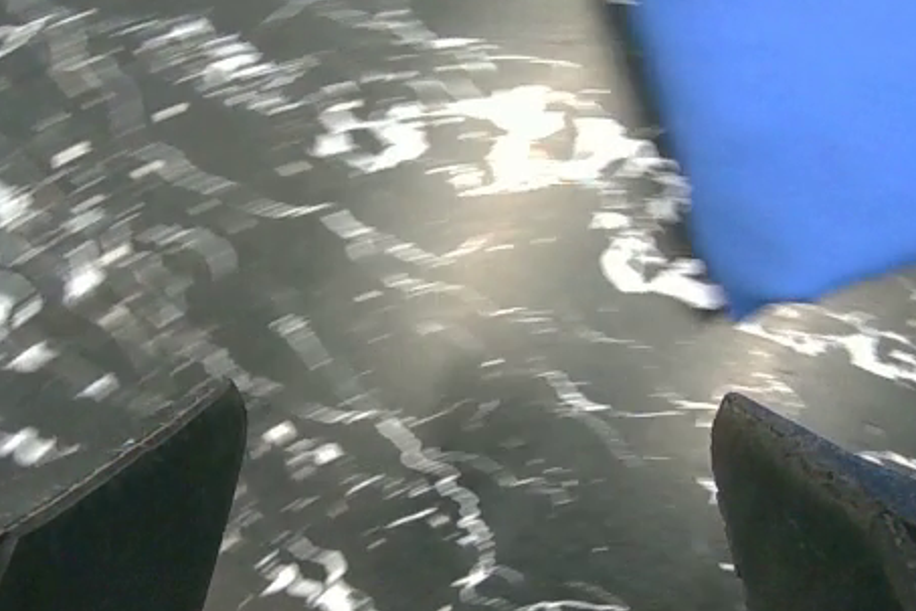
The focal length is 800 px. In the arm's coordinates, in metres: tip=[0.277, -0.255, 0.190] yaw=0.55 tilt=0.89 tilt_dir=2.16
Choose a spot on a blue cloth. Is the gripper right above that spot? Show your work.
Blue cloth: pixel (890, 13)
Spot straight below the gripper: (499, 365)
Error right in the picture ~ 0.125 m
Error up in the picture ~ 0.116 m
Picture right, in the arm's axes = (cos(yaw), sin(yaw)) = (cos(0.55), sin(0.55)) = (0.853, 0.523)
Picture up, in the arm's axes = (-sin(yaw), cos(yaw)) = (-0.523, 0.853)
Move = error right * picture right + error up * picture up = 0.125 * (0.853, 0.523) + 0.116 * (-0.523, 0.853) = (0.046, 0.164) m
Target = tip + move = (0.277, -0.255) + (0.046, 0.164) = (0.323, -0.091) m
Distance to move = sqrt(0.046**2 + 0.164**2) = 0.170 m
Lined up (within 0.02 m)? 0.170 >= 0.02, so no
